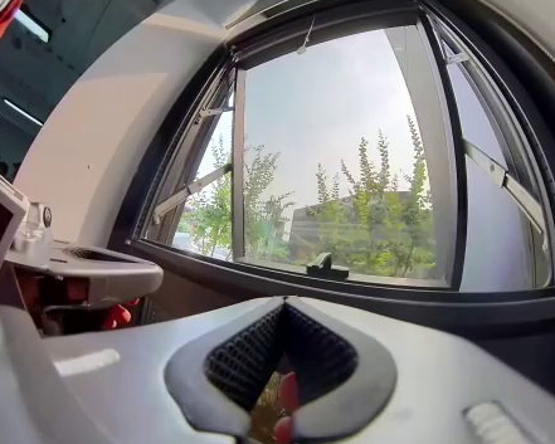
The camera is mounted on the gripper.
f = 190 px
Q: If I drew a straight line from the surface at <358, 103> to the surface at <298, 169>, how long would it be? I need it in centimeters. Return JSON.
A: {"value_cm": 26.6}
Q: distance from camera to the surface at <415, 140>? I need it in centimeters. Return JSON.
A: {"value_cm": 40.3}
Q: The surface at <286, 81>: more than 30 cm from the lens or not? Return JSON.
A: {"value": true}
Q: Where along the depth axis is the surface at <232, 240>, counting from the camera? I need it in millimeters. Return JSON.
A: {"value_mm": 691}
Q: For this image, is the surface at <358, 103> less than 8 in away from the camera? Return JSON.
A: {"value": false}
